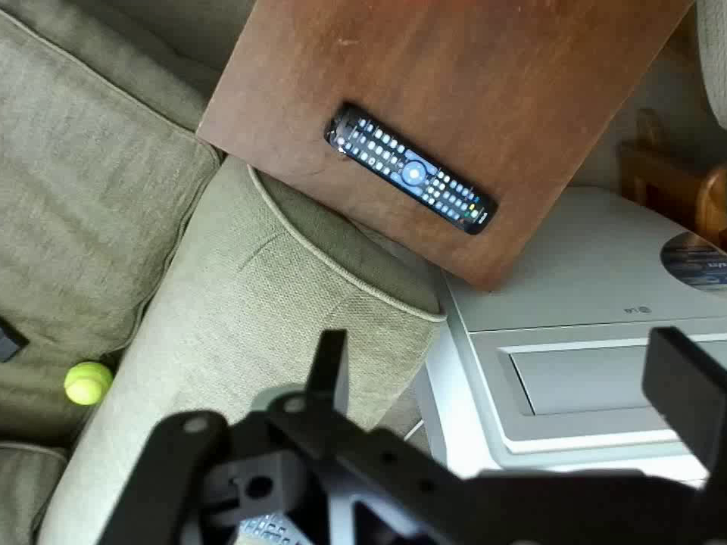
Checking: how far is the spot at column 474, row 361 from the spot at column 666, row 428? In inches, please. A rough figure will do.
The distance from the spot at column 474, row 361 to the spot at column 666, row 428 is 8 inches.
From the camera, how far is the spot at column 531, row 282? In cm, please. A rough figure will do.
Along the camera's viewing axis, the spot at column 531, row 282 is 73 centimetres out.
